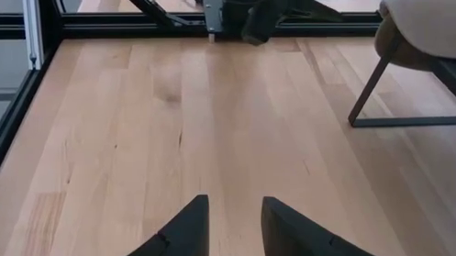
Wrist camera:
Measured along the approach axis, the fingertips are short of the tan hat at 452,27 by 21.2 centimetres.
